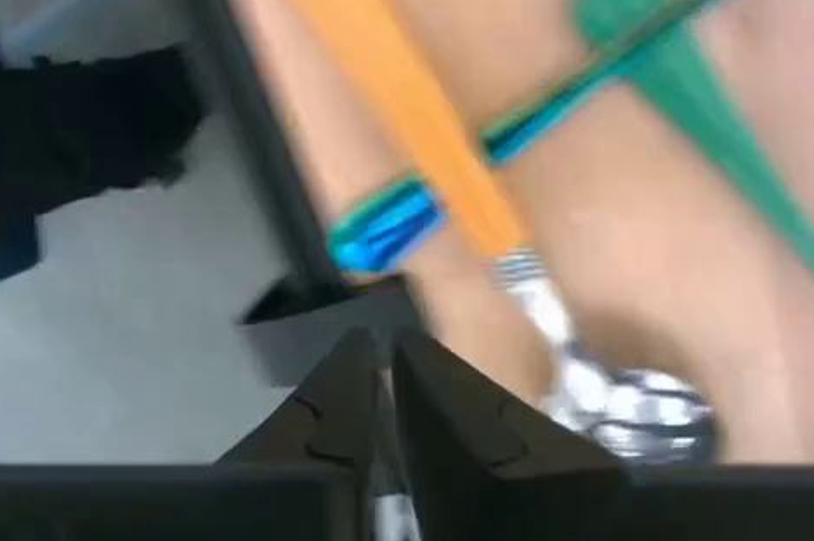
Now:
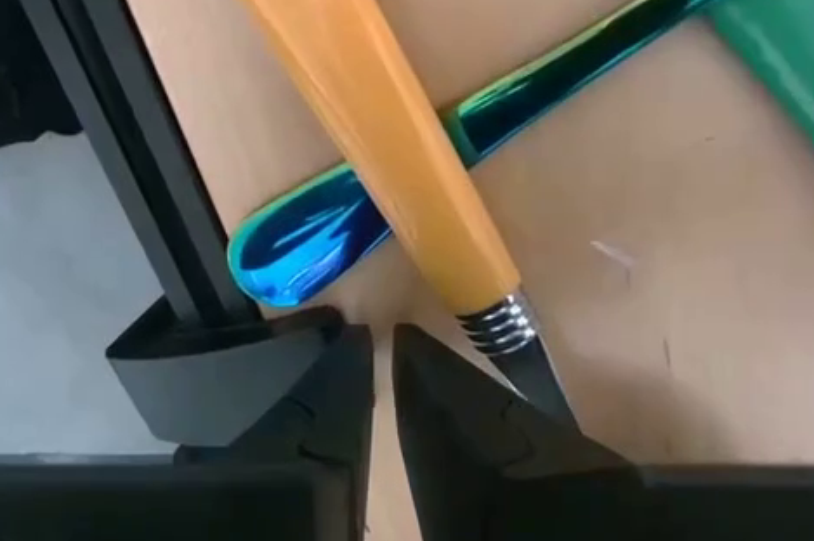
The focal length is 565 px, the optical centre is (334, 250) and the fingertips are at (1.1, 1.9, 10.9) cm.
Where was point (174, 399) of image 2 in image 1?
[290, 350]
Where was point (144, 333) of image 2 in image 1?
[268, 302]
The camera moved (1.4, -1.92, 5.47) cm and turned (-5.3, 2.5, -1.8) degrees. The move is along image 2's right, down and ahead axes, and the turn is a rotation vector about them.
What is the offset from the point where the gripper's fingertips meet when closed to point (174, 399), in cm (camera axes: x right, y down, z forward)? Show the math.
Match in image 1: (290, 350)
Lens distortion: small
Without the rotation = (290, 350) rotated by (5.3, -2.5, 1.8) degrees = (263, 295)
Disparity in y = 295 - 399 = -104 px
Pixels from centre = 295 - 250 = 45 px
Depth = (focal length * move down - pixels from centre * move ahead) / disparity = (565 * (-1.92) - 45 * 5.47) / (-104) = (-1084.8 - 246.15) / (-104) = -1330.95 / (-104) = 12.8 cm
Right of the camera = (x - centre x) * depth / focal length = (174 - 334) * 12.8 / 565 = -3.6 cm
Down from the camera = (y - centre y) * depth / focal length = (399 - 250) * 12.8 / 565 = 3.4 cm
From the fingertips = (right, down, depth) - fingertips = (-3.6, 3.4, 12.8) - (1.1, 1.9, 10.9) = (-4.7, 1.5, 1.9) cm
Between the fingers? no
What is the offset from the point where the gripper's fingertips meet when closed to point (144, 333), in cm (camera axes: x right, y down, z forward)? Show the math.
Match in image 1: (268, 302)
Lens distortion: small
Without the rotation = (268, 302) rotated by (5.3, -2.5, 1.8) degrees = (242, 247)
Disparity in x = 242 - 144 = 98 px
Pixels from centre = 242 - 334 = -92 px
Depth = (focal length * move right - pixels from centre * move ahead) / disparity = (565 * 1.4 - (-92) * 5.47) / 98 = (791 - (-503.24)) / 98 = 1294.24 / 98 = 13.2 cm
Right of the camera = (x - centre x) * depth / focal length = (144 - 334) * 13.2 / 565 = -4.4 cm
Down from the camera = (y - centre y) * depth / focal length = (333 - 250) * 13.2 / 565 = 1.9 cm
From the fingertips = (right, down, depth) - fingertips = (-4.4, 1.9, 13.2) - (1.1, 1.9, 10.9) = (-5.5, 0.0, 2.3) cm
Between the fingers? no
